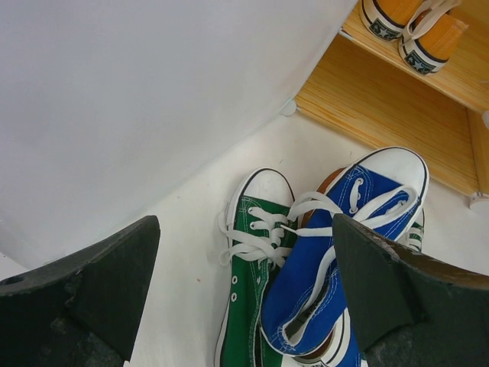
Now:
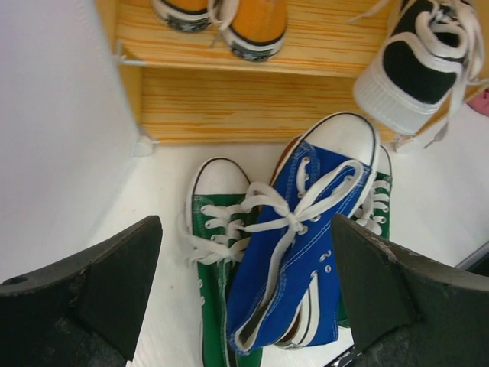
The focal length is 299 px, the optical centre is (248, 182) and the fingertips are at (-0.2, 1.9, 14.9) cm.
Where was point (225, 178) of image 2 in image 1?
[274, 188]
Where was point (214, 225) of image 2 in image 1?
[259, 226]
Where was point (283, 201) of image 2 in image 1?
[340, 210]
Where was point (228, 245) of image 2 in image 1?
[271, 248]
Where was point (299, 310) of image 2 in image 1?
[334, 325]
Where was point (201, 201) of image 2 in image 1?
[249, 202]
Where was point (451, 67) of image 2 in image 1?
out of view
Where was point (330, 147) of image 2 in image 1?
[385, 173]
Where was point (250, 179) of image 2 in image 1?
[294, 195]
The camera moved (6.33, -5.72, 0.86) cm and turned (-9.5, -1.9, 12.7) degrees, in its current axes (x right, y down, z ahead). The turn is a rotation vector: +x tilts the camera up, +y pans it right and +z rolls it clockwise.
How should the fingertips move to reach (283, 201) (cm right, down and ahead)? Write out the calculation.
Same point in image 1: (340, 210)
Lens distortion: small
With the camera's turn undone = (340, 210) rotated by (9.5, 1.9, -12.7) degrees = (350, 138)
Parallax in x = 350 - 283 = 67 px
Pixels from centre = 350 - 248 = 102 px
Depth = (focal length · move right - pixels from centre · move ahead) / parallax = (299 · 6.33 - 102 · 0.86) / 67 = (1892.67 - 87.72) / 67 = 1804.95 / 67 = 26.9 cm
Right of the camera = (x - centre x) · depth / focal length = (283 - 248) · 26.9 / 299 = 3.1 cm
Down from the camera = (y - centre y) · depth / focal length = (201 - 182) · 26.9 / 299 = 1.7 cm
From the fingertips = (right, down, depth) - fingertips = (3.1, 1.7, 26.9) - (-0.2, 1.9, 14.9) = (3.3, -0.2, 12.0) cm
Between the fingers? no
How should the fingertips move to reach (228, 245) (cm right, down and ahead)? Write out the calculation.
Same point in image 1: (271, 248)
Lens distortion: small
With the camera's turn undone = (271, 248) rotated by (9.5, 1.9, -12.7) degrees = (289, 190)
Parallax in x = 289 - 228 = 61 px
Pixels from centre = 289 - 248 = 41 px
Depth = (focal length · move right - pixels from centre · move ahead) / parallax = (299 · 6.33 - 41 · 0.86) / 61 = (1892.67 - 35.26) / 61 = 1857.41 / 61 = 30.4 cm
Right of the camera = (x - centre x) · depth / focal length = (228 - 248) · 30.4 / 299 = -2.0 cm
Down from the camera = (y - centre y) · depth / focal length = (245 - 182) · 30.4 / 299 = 6.4 cm
From the fingertips = (right, down, depth) - fingertips = (-2.0, 6.4, 30.4) - (-0.2, 1.9, 14.9) = (-1.8, 4.5, 15.5) cm
Between the fingers? no
